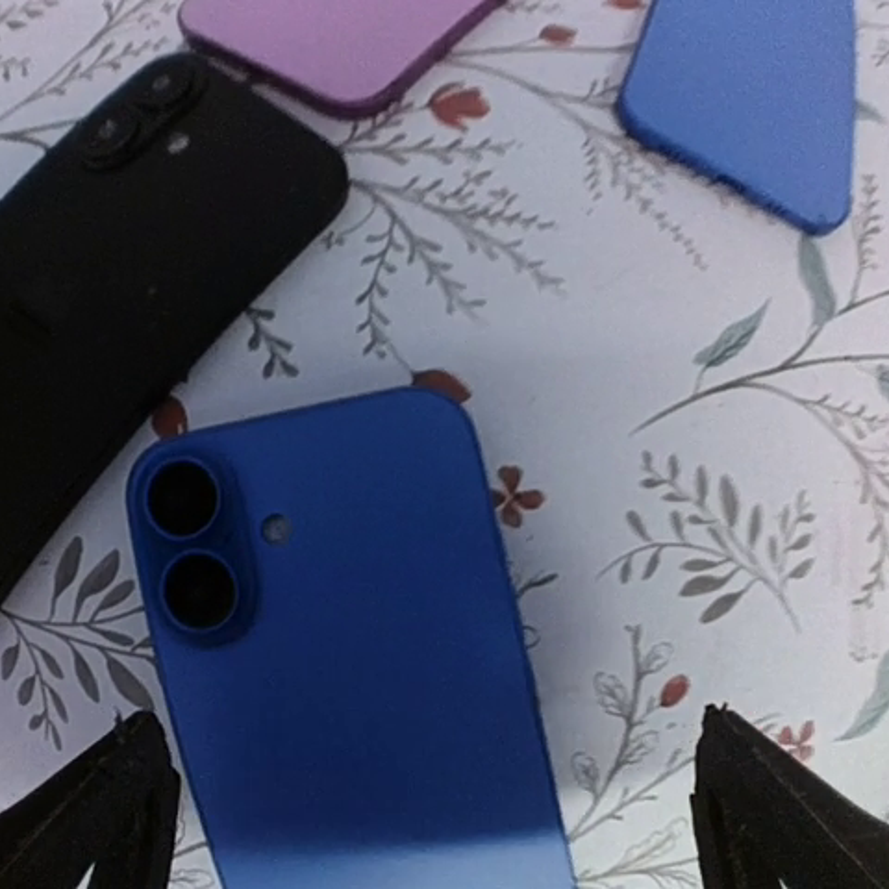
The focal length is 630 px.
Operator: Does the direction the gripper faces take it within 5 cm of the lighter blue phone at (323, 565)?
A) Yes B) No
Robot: A) Yes
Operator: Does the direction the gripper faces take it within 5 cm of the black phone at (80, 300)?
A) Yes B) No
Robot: B) No
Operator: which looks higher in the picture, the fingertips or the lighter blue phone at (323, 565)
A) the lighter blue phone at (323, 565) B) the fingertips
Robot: A) the lighter blue phone at (323, 565)
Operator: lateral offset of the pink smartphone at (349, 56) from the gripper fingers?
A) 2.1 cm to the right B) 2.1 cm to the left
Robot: B) 2.1 cm to the left
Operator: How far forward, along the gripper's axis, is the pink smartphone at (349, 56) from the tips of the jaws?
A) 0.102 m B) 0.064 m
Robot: A) 0.102 m
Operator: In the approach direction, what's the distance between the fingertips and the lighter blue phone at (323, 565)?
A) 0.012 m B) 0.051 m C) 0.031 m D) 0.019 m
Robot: C) 0.031 m
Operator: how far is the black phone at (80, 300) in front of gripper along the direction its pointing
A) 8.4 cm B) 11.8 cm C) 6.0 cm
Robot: C) 6.0 cm
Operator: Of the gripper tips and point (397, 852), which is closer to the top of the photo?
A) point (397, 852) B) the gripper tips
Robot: B) the gripper tips
